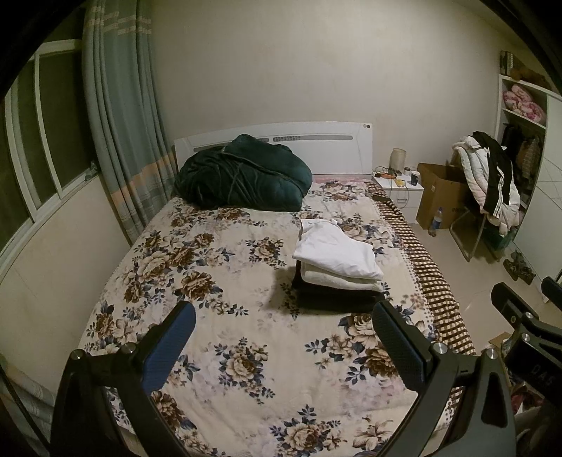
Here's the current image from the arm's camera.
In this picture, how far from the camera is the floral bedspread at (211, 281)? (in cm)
Approx. 91.7 cm
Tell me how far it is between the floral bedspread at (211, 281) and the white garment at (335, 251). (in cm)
Approx. 56.1 cm
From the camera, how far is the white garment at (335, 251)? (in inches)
Approx. 27.0 in
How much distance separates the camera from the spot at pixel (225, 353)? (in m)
Approx. 0.656 m
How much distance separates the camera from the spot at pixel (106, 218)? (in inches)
Approx. 44.3 in
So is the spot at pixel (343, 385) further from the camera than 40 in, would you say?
No
